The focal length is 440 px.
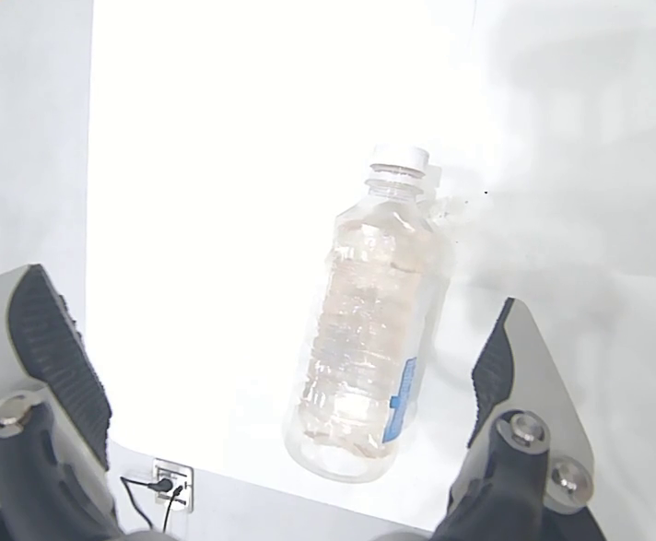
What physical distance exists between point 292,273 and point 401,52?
0.496 feet

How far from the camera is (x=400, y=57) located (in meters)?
0.27

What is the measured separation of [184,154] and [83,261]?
926 millimetres

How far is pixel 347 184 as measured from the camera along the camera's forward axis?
0.28 meters

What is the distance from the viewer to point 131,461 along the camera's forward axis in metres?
1.06

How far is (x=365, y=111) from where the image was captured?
27.9cm

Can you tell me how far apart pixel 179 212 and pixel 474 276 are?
0.21 meters

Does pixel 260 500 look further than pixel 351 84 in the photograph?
Yes

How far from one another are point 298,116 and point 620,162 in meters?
0.18

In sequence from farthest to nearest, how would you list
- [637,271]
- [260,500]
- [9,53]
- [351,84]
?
[9,53] > [260,500] > [351,84] > [637,271]

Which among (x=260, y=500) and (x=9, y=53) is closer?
(x=260, y=500)

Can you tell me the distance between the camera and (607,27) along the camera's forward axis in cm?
24.5

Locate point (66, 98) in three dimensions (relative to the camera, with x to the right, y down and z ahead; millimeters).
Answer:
(-674, -449, 1068)

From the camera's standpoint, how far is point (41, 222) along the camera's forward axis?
1.10m

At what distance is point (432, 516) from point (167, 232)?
264 millimetres

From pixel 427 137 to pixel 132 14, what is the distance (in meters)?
0.24

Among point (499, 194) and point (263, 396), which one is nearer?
point (499, 194)

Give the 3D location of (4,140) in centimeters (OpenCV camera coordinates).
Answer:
(-90.3, -36.6, 112.6)

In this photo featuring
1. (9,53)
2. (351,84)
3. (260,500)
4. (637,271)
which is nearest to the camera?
(637,271)

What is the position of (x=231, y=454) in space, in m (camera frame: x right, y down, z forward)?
(-0.070, 0.136, 0.315)

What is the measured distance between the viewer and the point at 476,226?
266mm

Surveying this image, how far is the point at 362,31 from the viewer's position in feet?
0.91

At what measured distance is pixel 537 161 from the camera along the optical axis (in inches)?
10.10
